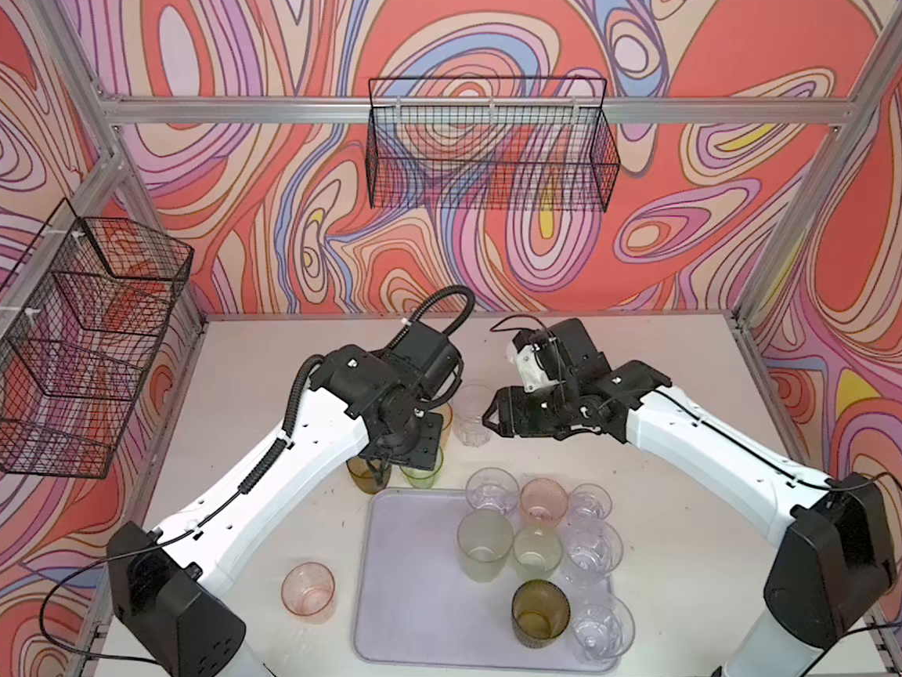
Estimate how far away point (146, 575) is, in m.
0.473
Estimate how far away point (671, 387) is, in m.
0.597
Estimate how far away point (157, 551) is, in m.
0.425
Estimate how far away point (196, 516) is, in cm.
44.3
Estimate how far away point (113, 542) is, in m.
0.433
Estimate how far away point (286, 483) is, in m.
0.466
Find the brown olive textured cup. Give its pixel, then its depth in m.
(540, 611), 0.833 m
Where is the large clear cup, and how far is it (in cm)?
(604, 624), 82.0 cm
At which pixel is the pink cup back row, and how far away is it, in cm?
(543, 501), 92.3 cm
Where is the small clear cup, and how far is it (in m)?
(588, 501), 0.898 m
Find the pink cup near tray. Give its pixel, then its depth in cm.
(308, 589), 86.2 cm
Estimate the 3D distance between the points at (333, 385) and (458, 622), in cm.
48.3
